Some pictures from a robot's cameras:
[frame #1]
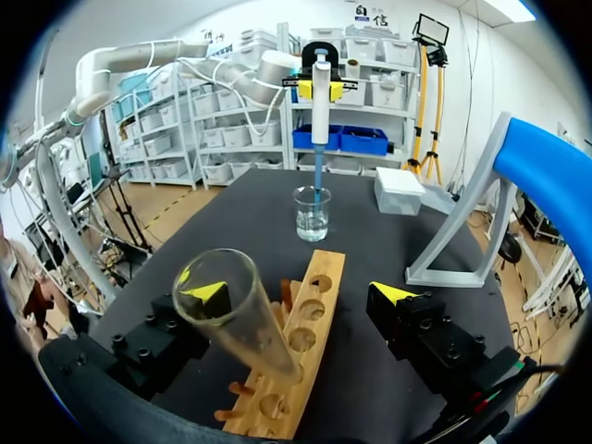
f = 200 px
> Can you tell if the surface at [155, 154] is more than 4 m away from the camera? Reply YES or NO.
NO.
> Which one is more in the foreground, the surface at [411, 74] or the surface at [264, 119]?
The surface at [411, 74].
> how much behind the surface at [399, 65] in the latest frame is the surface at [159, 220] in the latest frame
0.74 m.
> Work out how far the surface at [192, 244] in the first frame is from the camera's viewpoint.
0.35 m.
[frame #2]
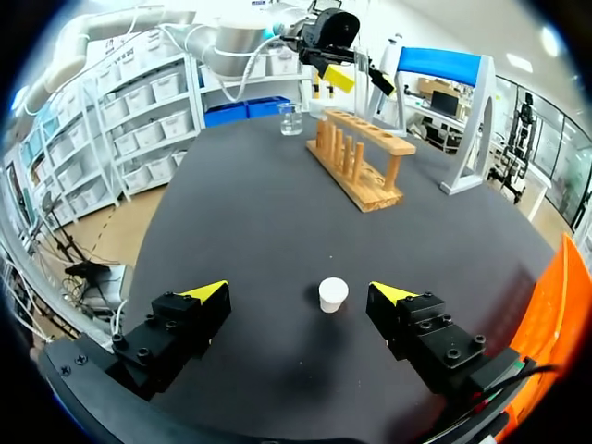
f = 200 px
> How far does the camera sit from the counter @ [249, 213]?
0.25 m.
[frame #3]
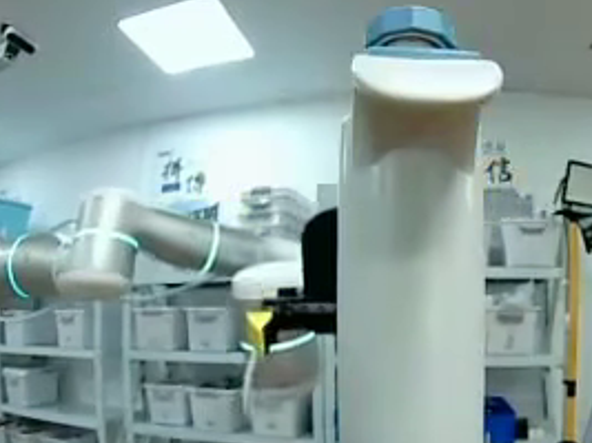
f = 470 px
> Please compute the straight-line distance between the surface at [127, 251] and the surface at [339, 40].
2.09 m.
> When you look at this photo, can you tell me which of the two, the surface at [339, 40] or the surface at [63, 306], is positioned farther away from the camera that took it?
The surface at [63, 306].
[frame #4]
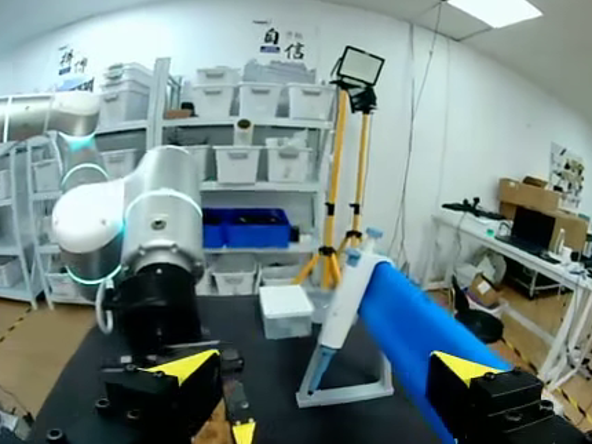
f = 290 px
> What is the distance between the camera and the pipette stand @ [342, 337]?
0.31 m.
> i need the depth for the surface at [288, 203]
2.45 m.
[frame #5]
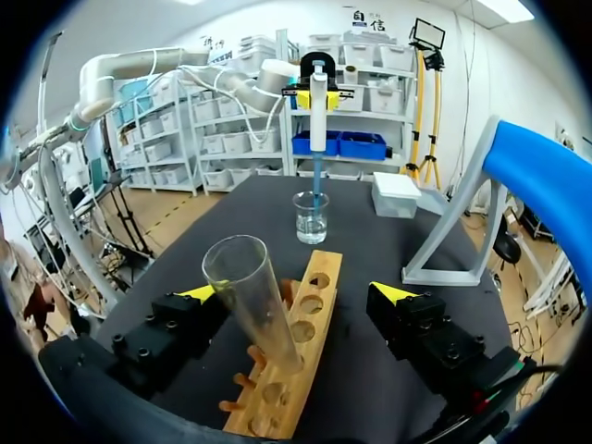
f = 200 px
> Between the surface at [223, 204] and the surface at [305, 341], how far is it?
0.48 m.
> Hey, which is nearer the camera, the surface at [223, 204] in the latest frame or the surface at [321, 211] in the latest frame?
The surface at [321, 211] in the latest frame.
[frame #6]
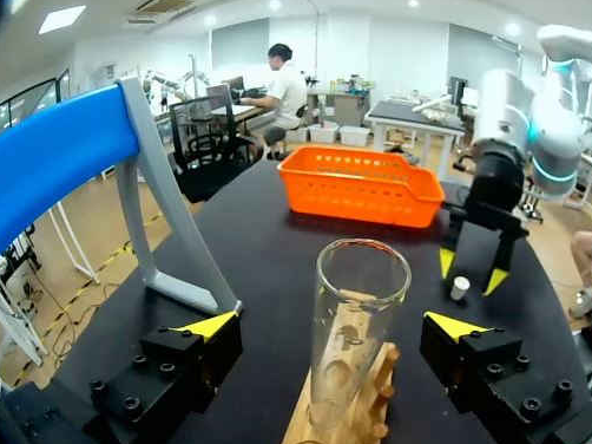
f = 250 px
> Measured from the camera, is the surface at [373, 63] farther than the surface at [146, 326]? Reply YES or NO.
YES.
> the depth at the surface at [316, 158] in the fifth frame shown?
0.30 m.
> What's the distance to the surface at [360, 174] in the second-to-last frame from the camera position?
1.91 m.
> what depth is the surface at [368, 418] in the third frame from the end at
0.36 m.
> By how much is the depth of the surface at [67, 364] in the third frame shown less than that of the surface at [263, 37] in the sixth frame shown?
1.23 m.
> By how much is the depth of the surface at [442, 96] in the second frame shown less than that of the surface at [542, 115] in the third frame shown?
1.25 m.
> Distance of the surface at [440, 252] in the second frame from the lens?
0.18 m.
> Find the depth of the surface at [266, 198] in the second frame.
0.27 m.
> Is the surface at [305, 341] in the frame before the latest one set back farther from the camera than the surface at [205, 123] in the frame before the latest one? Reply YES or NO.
NO.
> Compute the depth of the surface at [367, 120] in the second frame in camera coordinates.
0.45 m.
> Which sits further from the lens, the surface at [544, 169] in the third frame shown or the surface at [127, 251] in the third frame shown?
The surface at [544, 169] in the third frame shown.
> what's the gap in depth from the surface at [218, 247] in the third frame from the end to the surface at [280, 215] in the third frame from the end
0.39 m.
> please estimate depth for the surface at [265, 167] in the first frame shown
1.97 m.
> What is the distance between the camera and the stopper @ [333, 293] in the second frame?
0.13 m.
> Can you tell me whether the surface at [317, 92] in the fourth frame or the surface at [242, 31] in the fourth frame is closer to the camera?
The surface at [317, 92] in the fourth frame.
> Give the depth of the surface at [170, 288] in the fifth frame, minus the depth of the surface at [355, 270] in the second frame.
0.10 m.
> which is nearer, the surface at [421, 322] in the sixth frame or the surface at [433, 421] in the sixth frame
The surface at [433, 421] in the sixth frame.
